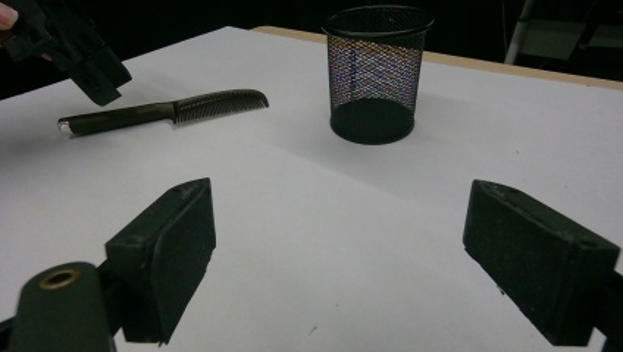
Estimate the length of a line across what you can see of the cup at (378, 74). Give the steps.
Physical size ≈ 7.5 cm
Edges: (329, 74), (419, 74)
Size in the image = 419 − 329 = 90 px
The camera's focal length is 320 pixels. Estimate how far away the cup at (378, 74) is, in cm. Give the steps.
Distance = focal length × physical size ÷ size in the image = 320 × 7.5 ÷ 90 = 26.7 cm
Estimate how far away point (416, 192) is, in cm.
24.1
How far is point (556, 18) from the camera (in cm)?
139.1
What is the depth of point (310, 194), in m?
0.248
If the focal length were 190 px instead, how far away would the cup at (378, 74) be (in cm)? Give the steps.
Distance = focal length × physical size ÷ size in the image = 190 × 7.5 ÷ 90 = 15.8 cm
